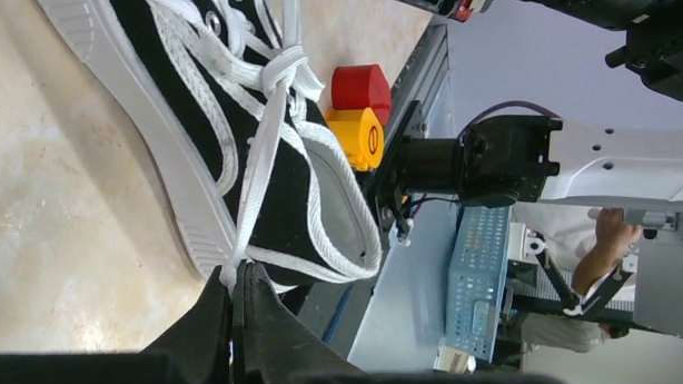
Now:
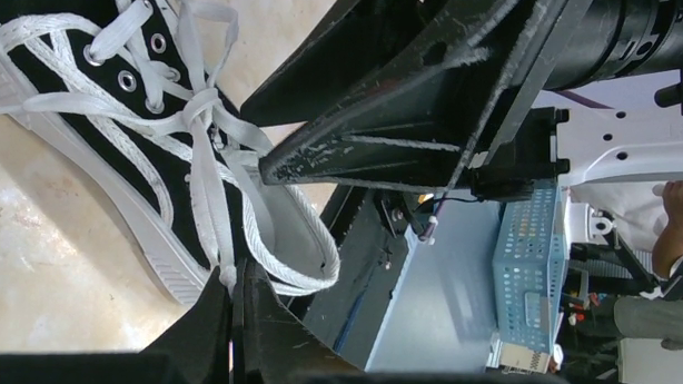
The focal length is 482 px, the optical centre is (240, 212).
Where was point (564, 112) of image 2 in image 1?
[558, 123]
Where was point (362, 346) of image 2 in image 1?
[344, 345]
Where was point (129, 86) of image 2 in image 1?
[214, 29]
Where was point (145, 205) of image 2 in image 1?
[200, 166]
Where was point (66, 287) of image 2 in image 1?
[98, 248]
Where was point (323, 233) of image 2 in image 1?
[367, 220]
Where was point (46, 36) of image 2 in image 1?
out of view
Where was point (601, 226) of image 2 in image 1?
[534, 246]
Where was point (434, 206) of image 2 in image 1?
[411, 209]
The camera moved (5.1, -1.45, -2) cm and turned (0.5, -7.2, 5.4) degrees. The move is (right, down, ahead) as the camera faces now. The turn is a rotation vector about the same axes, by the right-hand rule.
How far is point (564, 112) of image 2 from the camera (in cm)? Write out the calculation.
In image 1: (558, 123)
Lens distortion: small
Without the rotation = (558, 123) rotated by (-0.5, 7.2, -5.4) degrees = (641, 83)
Parallax in x = 641 − 564 = 77 px
Pixels from centre = 641 − 240 = 401 px
Depth = (focal length × move right − pixels from centre × move ahead) ÷ parallax = (482 × 5.1 − 401 × (-2)) ÷ 77 = (2458.2 − (-802)) ÷ 77 = 3260.2 ÷ 77 = 42.3 cm
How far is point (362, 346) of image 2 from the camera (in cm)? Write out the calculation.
In image 1: (344, 345)
Lens distortion: small
Without the rotation = (344, 345) rotated by (-0.5, 7.2, -5.4) degrees = (423, 341)
Parallax in x = 423 − 362 = 61 px
Pixels from centre = 423 − 240 = 183 px
Depth = (focal length × move right − pixels from centre × move ahead) ÷ parallax = (482 × 5.1 − 183 × (-2)) ÷ 61 = (2458.2 − (-366)) ÷ 61 = 2824.2 ÷ 61 = 46.3 cm
